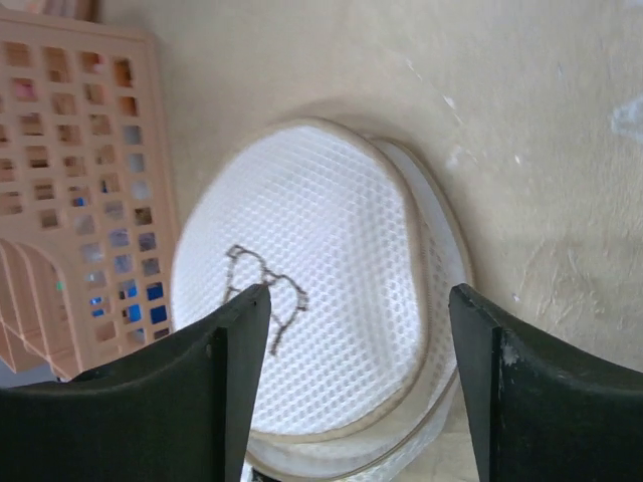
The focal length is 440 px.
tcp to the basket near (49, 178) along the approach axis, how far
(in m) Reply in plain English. To be level with the basket near (49, 178), the gripper must still advance 0.133 m.
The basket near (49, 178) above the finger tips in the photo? Yes.
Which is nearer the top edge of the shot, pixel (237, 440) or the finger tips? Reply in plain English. The finger tips are closer to the top edge than pixel (237, 440).
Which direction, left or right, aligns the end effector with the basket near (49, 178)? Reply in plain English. To line up with the basket near (49, 178), the gripper must shift left.
